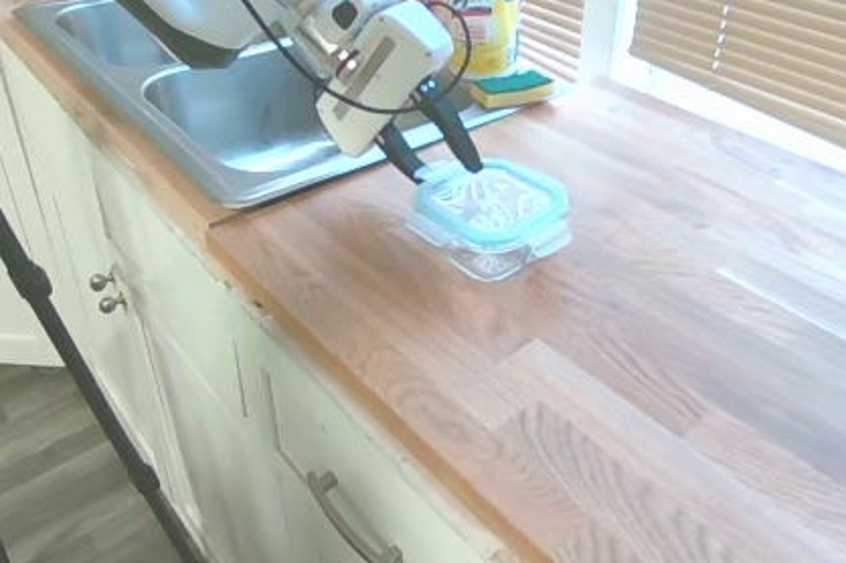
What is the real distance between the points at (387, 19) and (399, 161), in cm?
16.1
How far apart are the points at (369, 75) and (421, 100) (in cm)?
6.5
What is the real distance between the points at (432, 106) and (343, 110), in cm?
12.5
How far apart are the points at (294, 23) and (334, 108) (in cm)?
10.6
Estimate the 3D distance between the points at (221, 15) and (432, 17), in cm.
19.2
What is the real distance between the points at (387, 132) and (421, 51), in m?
0.126
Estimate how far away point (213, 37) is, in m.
0.724
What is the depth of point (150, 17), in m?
0.673
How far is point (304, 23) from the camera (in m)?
0.793
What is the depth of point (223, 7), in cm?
71.3
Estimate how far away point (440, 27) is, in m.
0.759
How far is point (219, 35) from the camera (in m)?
0.725
